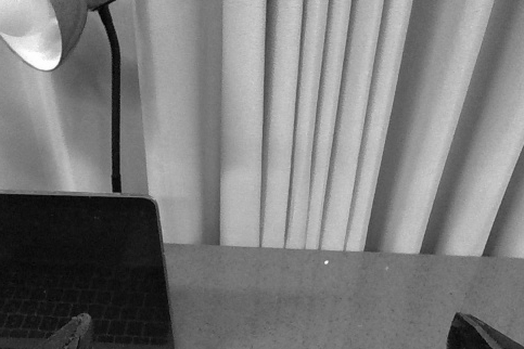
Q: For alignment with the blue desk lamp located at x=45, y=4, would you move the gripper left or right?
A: left
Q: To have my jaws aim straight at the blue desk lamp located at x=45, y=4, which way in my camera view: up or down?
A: up
